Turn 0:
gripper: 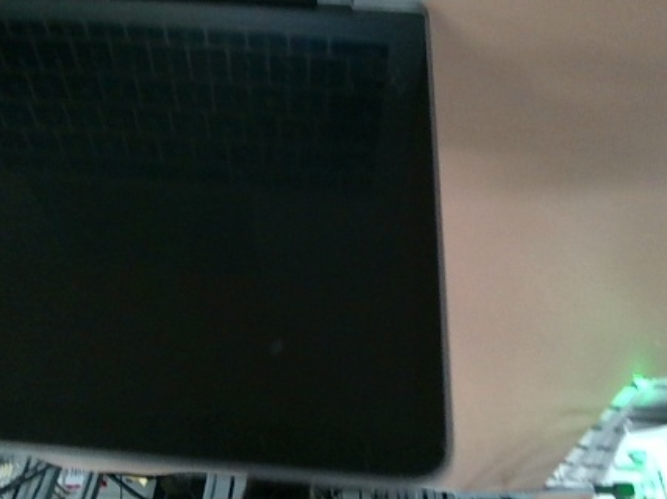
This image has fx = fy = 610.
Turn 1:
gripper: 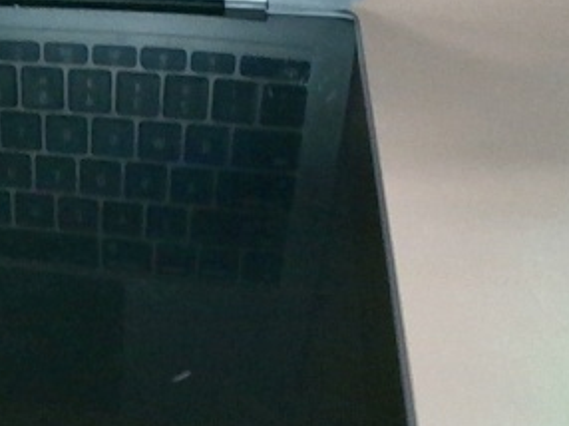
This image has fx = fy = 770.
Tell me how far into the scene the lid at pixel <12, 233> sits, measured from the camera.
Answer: 7.0 in
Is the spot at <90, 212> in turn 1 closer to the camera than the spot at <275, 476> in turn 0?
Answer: no
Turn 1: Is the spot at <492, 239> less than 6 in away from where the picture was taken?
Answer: no
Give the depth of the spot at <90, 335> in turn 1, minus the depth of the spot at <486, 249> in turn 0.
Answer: -8.7 in
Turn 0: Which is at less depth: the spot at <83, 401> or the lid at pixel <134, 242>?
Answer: the spot at <83, 401>
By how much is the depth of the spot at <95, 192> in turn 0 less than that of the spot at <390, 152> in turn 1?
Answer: 6.3 in
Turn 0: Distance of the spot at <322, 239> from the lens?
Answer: 6.6 in
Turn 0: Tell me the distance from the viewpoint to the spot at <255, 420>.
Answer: 5.2 in
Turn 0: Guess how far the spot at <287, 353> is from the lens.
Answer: 5.7 in
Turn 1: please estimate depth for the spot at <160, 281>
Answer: 6.7 in
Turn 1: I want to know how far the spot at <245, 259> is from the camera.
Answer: 7.1 in
